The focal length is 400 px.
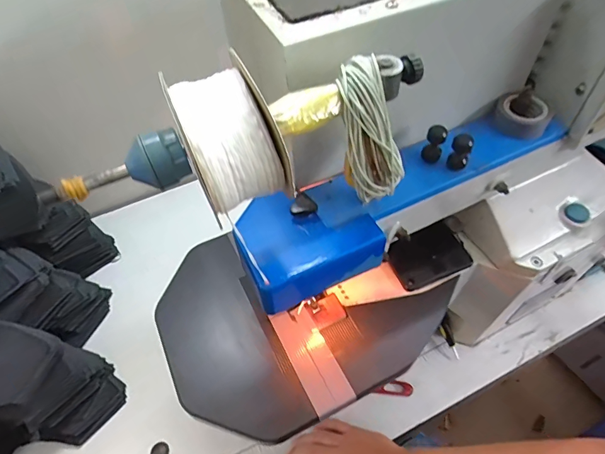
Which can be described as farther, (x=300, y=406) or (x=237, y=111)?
(x=300, y=406)

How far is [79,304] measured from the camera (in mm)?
596

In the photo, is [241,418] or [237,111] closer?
[237,111]

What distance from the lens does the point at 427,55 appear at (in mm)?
403

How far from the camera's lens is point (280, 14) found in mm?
285

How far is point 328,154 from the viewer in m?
0.353

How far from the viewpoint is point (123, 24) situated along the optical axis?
1.968 ft

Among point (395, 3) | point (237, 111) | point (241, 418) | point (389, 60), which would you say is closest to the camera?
point (237, 111)

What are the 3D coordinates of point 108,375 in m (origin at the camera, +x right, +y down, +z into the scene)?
(-0.269, 0.206, 0.559)

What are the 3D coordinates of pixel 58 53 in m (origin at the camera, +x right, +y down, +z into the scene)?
(-0.365, -0.260, 0.604)

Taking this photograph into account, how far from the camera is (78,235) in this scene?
0.626m

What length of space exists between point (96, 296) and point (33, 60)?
14.30 inches

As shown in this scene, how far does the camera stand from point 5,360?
1.463 ft

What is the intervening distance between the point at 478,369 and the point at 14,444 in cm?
60.9

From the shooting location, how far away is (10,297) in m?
0.503

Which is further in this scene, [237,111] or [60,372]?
[60,372]

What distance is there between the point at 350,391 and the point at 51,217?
49.0 cm

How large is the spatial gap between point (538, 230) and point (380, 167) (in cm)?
26.0

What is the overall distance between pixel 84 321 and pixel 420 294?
19.25 inches

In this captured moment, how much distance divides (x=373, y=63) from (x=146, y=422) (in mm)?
520

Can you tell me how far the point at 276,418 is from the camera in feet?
1.187

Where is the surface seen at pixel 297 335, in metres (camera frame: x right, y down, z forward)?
(-0.005, 0.109, 0.405)

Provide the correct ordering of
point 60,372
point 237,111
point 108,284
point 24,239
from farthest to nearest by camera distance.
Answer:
point 108,284, point 24,239, point 60,372, point 237,111
